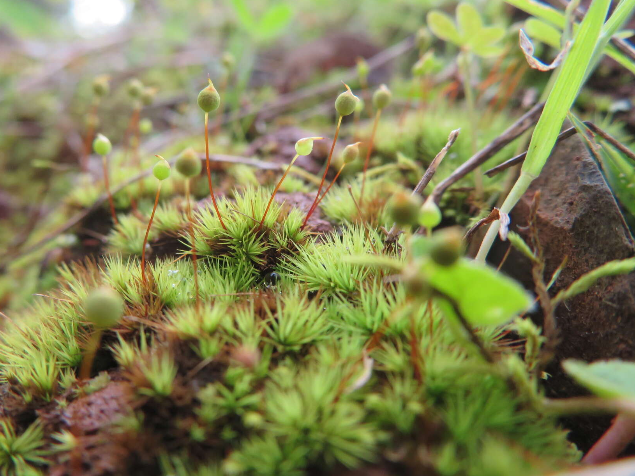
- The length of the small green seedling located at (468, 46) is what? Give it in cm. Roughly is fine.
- 2 centimeters.
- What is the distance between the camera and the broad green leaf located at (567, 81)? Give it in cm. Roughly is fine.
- 4 centimeters.
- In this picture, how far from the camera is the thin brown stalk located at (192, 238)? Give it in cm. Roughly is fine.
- 4 centimeters.
